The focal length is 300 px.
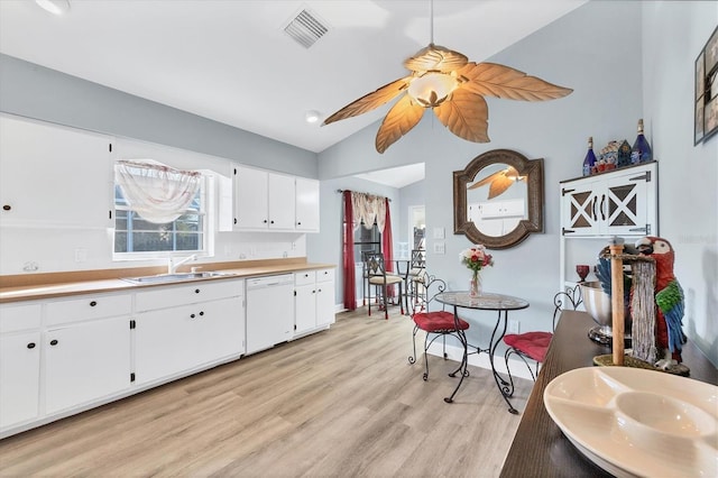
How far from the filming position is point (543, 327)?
2682 mm

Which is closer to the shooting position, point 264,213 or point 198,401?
point 198,401

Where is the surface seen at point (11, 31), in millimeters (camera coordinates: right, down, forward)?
(-2376, -1417, 2029)

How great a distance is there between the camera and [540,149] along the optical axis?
2.71 meters

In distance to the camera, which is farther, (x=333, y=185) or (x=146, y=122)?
(x=333, y=185)

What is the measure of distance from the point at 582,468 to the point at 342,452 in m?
1.65

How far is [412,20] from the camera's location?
2.38 m

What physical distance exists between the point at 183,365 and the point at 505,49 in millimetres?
4248

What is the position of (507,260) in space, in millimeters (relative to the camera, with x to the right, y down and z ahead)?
(1453, 214, 2898)

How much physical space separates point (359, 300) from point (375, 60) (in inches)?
164

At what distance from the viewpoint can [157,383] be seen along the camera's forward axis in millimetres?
2537

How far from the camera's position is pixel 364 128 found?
412cm

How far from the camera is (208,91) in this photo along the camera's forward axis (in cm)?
292

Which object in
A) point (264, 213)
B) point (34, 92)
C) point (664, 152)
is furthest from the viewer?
point (264, 213)

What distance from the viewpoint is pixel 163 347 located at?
2557 millimetres

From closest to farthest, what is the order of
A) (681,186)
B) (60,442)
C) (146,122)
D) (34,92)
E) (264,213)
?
(681,186) < (60,442) < (34,92) < (146,122) < (264,213)

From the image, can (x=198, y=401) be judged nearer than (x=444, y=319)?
Yes

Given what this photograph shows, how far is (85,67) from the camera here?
2412 millimetres

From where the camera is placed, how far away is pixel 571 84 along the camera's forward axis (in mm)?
2561

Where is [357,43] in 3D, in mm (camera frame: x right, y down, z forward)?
(-15, -1701, 2576)

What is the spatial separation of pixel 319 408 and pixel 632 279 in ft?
6.99

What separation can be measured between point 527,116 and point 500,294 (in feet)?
5.55

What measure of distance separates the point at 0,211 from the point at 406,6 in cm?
327
